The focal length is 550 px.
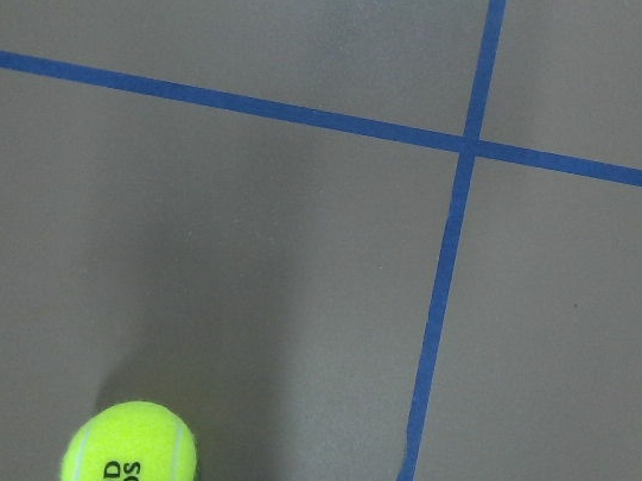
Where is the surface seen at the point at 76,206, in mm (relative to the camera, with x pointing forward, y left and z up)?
(340, 149, 21)

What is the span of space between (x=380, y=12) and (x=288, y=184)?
0.118 m

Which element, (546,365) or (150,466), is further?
(546,365)

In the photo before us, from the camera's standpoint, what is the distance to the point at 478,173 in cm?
33.1

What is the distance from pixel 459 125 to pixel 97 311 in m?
0.249

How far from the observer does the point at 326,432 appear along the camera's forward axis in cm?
34.0

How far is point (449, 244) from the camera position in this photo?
333 mm

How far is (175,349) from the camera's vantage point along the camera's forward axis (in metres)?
0.340

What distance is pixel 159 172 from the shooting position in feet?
1.107

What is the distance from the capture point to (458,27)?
0.329 meters

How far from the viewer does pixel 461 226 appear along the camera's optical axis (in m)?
0.332

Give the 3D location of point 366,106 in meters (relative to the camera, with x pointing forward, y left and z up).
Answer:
(0.332, -0.028, 0.082)

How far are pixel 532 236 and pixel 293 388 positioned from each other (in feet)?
0.571

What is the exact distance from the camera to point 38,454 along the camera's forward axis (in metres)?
0.345

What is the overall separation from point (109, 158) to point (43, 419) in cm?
16.6

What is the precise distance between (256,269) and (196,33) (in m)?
0.147

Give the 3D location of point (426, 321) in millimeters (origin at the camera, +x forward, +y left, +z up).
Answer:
(335, -65, -50)

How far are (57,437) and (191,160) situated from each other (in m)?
0.190

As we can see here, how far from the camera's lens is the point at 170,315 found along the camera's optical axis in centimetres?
34.0
